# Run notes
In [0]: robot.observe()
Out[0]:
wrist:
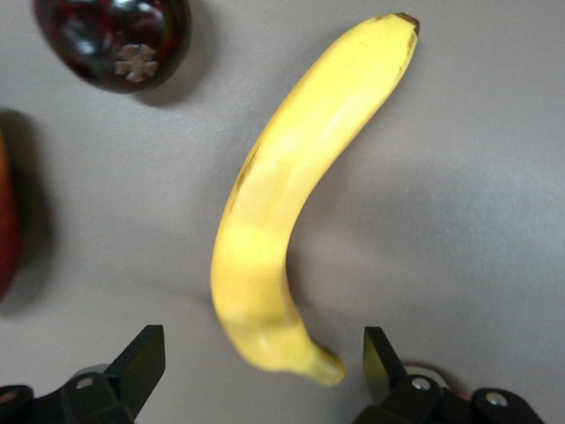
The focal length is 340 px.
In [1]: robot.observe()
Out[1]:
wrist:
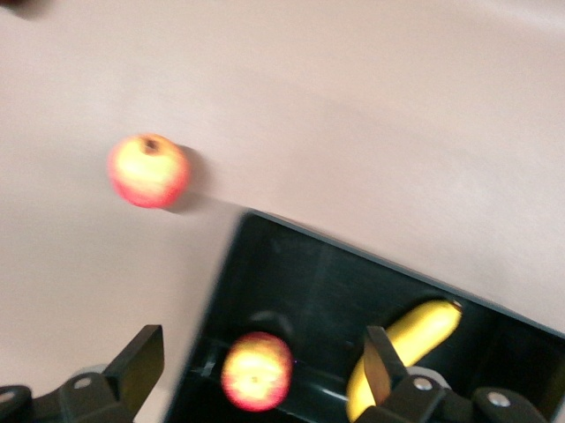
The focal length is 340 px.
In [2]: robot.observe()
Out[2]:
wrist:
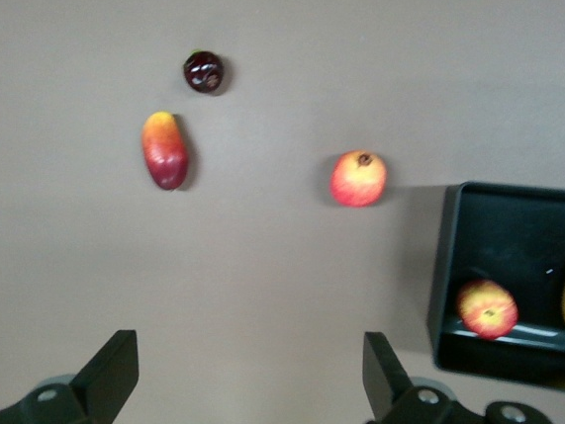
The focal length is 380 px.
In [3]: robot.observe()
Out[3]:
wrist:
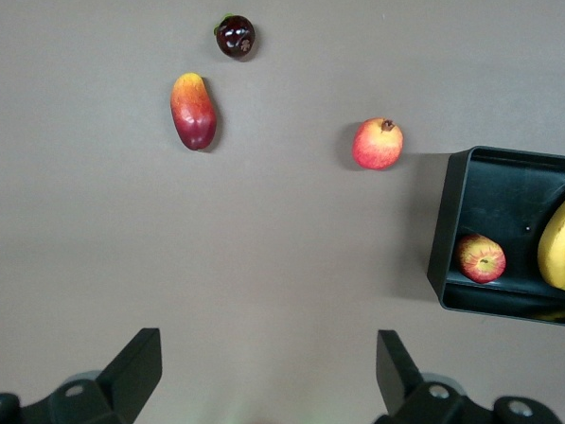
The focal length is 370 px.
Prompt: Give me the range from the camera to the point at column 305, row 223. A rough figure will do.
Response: 0.64 metres

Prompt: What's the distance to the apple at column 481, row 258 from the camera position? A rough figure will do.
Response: 0.55 metres

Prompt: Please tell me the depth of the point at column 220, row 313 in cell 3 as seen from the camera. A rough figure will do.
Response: 0.68 metres

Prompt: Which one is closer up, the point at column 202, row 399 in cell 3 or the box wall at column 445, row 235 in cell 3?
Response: The box wall at column 445, row 235 in cell 3

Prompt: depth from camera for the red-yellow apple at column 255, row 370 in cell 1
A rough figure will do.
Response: 0.35 metres

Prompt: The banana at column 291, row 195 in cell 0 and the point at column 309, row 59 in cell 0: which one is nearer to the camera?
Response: The banana at column 291, row 195 in cell 0

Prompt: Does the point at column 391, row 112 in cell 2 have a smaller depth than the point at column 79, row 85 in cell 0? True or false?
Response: False

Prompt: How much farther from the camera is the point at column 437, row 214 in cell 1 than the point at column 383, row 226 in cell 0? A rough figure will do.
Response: 0.19 metres

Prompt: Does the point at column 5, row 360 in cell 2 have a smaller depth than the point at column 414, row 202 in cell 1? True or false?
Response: False

